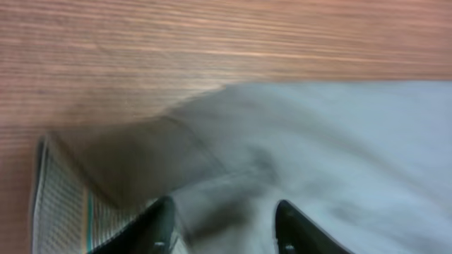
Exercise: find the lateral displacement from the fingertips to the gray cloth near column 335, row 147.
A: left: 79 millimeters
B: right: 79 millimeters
B
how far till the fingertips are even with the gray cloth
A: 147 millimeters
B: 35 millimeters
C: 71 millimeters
C
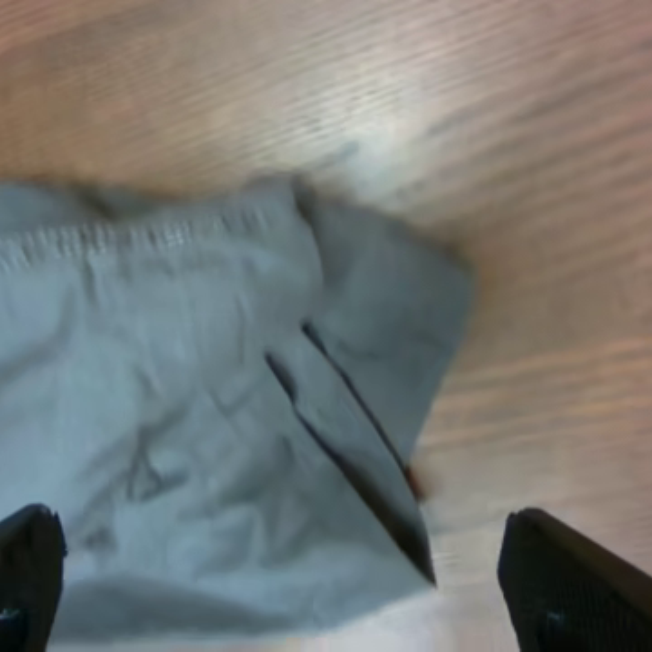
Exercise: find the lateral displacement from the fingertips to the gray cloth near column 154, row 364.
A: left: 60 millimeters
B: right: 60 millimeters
A
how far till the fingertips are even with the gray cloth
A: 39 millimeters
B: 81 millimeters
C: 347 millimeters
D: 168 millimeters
D
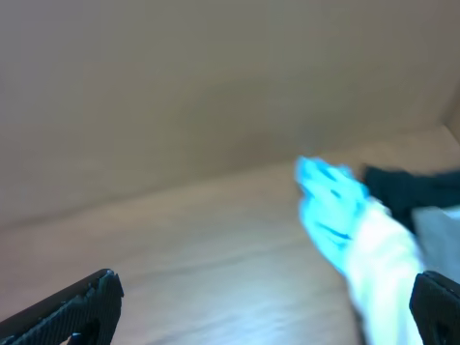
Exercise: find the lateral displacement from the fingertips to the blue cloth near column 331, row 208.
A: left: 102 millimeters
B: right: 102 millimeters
B
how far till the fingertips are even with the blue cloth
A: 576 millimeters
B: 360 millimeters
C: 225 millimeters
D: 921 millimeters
B
